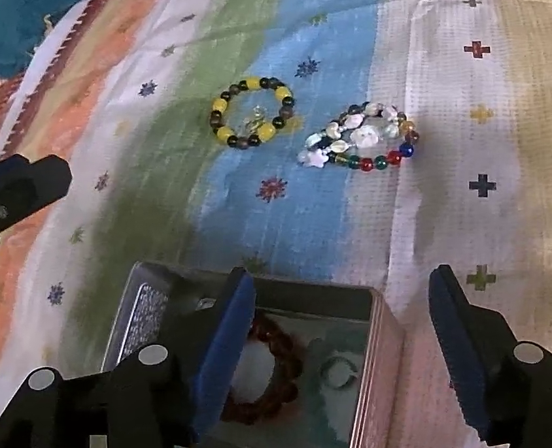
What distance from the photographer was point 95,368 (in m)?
0.275

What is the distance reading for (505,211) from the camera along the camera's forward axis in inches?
7.91

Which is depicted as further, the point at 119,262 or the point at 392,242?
the point at 119,262

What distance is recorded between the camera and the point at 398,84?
0.269m

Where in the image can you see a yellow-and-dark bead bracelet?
(253,119)

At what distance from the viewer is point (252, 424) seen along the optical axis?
0.219 m

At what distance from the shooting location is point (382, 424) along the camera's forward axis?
0.550 feet

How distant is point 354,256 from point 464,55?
0.169m

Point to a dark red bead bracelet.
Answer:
(277, 368)

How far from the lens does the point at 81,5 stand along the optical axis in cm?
65.6

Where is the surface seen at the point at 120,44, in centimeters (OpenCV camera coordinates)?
(-22.4, -23.6, 48.6)

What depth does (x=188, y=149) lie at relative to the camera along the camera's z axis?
336 mm

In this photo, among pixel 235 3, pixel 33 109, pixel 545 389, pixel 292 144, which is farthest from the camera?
pixel 33 109

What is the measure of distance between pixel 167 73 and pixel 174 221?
0.192 metres

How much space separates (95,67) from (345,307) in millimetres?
484

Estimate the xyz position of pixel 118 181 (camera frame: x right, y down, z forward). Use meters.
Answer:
(-0.147, -0.036, 0.353)

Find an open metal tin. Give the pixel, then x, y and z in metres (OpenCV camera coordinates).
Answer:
(372, 383), at (0.035, 0.063, 0.146)

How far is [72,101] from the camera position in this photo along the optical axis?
1.561 ft

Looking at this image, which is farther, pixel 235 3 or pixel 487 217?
pixel 235 3

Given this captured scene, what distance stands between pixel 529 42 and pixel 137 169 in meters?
0.342
